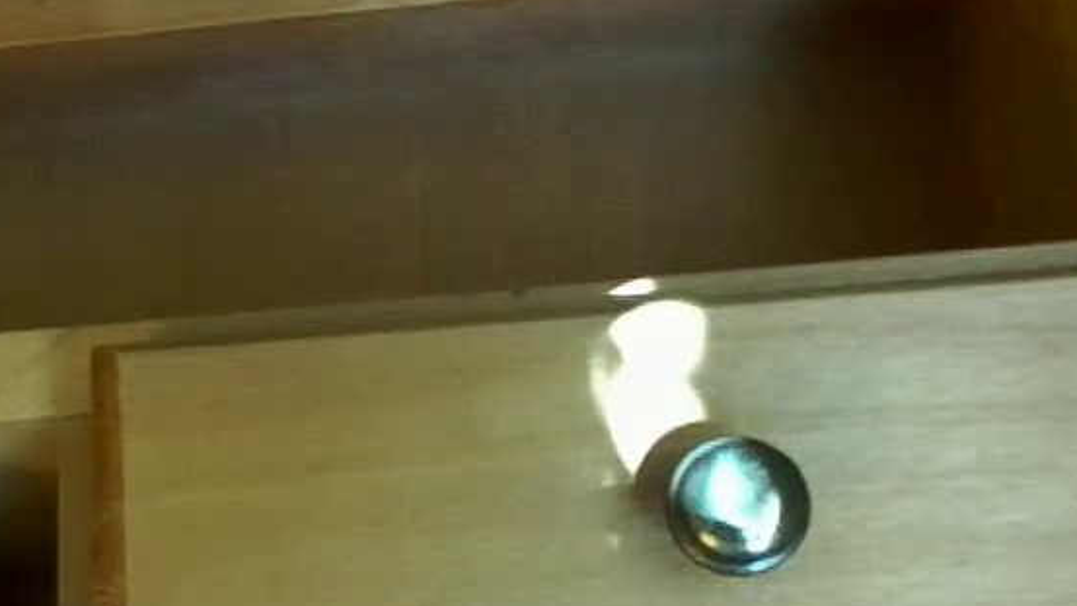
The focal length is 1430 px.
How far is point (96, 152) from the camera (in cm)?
44.0
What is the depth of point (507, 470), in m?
0.23
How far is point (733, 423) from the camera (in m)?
0.23
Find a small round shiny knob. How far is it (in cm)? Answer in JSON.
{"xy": [735, 505], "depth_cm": 21.9}
